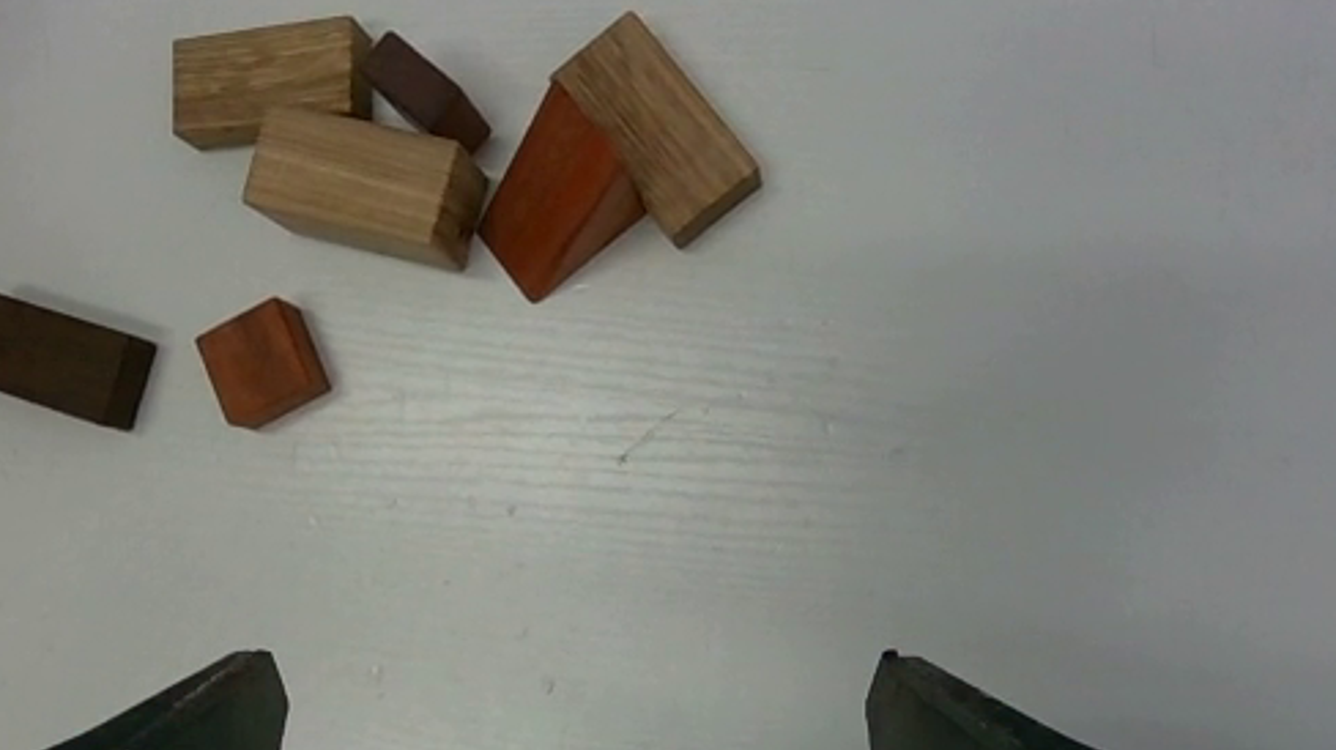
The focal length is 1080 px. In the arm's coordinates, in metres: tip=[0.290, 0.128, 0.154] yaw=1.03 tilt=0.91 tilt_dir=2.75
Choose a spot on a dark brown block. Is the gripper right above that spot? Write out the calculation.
Dark brown block: at (80, 368)
Where the gripper would land: (691, 624)
Offset right in the image: about -0.184 m
Offset up in the image: about 0.079 m
Image right, in the arm's axes = (cos(yaw), sin(yaw)) = (cos(1.03), sin(1.03)) = (0.515, 0.857)
Image up, in the arm's axes = (-sin(yaw), cos(yaw)) = (-0.857, 0.515)
Move = offset right * image right + offset up * image up = -0.184 * (0.515, 0.857) + 0.079 * (-0.857, 0.515) = (-0.162, -0.117) m
Goal = tip + move = (0.290, 0.128) + (-0.162, -0.117) = (0.128, 0.011) m
Length of the move = sqrt((-0.162)^2 + (-0.117)^2) = 0.200 m
Lined up (within 0.02 m)? 0.200 >= 0.02, so no
